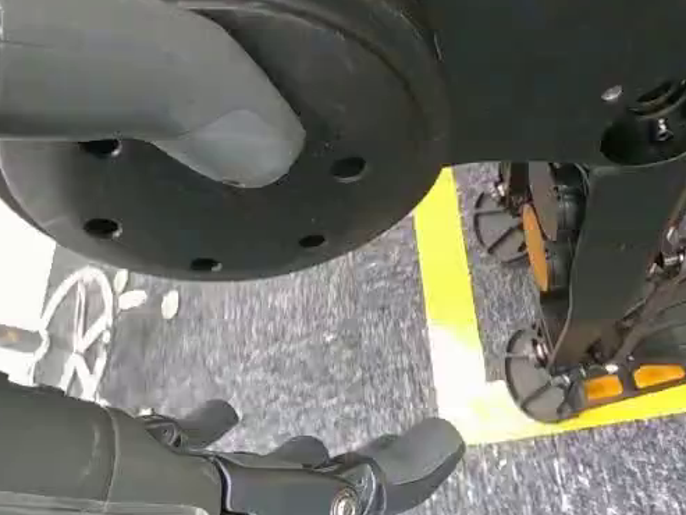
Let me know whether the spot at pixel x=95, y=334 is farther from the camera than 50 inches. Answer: nope
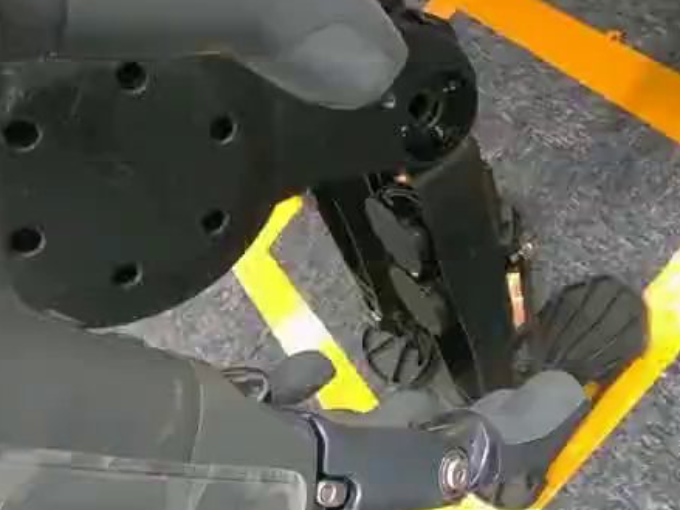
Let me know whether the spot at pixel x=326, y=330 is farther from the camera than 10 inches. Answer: yep
